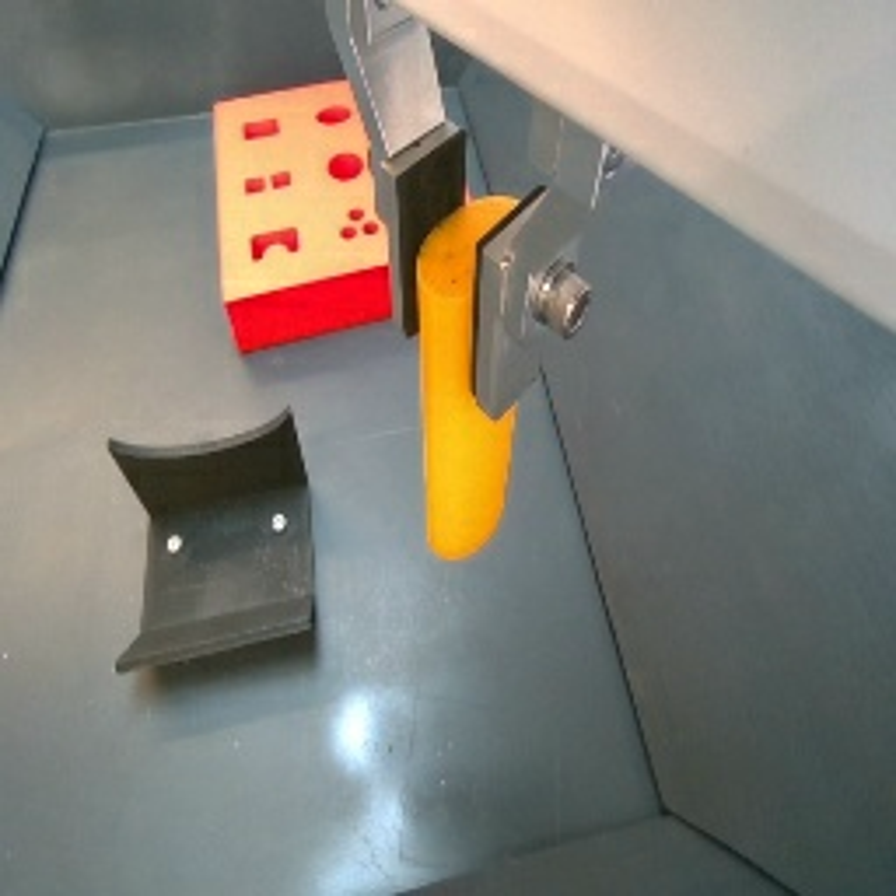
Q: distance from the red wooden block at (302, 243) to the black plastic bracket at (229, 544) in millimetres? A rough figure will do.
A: roughly 207 mm
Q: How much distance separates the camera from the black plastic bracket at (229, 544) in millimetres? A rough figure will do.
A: roughly 401 mm
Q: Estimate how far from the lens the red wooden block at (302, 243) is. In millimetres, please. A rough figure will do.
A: roughly 479 mm
